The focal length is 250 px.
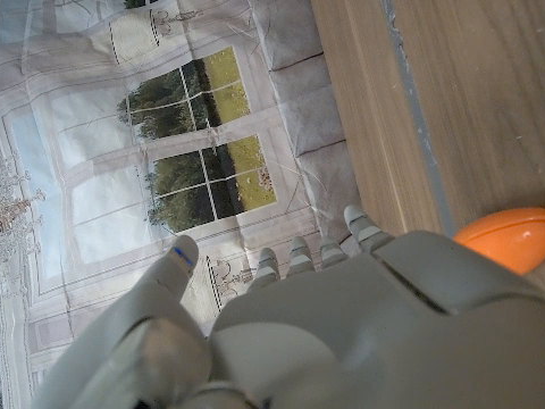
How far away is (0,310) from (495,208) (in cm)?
87.0

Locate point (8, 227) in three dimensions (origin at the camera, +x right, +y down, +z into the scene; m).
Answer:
(-0.618, 0.050, 0.565)

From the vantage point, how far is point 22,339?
0.512m

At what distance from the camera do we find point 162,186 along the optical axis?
49.4 centimetres

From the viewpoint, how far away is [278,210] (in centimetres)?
49.8

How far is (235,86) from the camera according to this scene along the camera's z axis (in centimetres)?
55.2

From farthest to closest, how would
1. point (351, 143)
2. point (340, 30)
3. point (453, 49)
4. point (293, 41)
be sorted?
1. point (293, 41)
2. point (351, 143)
3. point (340, 30)
4. point (453, 49)

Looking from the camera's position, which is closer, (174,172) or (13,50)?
(174,172)

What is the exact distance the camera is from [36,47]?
0.577 m

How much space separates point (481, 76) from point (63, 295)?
2.277 ft

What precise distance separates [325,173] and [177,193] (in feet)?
0.973

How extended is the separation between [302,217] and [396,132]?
0.233 meters

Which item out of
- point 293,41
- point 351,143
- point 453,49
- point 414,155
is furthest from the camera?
point 293,41

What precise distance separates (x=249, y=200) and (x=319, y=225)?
14.6 cm

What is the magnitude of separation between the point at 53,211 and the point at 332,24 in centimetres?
64.9

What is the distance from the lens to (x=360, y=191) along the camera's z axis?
51.2 cm

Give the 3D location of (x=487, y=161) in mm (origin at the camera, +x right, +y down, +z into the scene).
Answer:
(153, -28, 187)

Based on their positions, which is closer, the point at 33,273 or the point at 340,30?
the point at 340,30

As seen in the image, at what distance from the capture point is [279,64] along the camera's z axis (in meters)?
0.549

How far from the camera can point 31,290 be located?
1.716 feet

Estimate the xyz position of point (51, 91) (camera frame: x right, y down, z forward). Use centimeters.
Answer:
(-48.5, -22.8, 54.1)

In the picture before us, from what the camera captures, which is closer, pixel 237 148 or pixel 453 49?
pixel 453 49

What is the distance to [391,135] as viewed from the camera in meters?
0.326
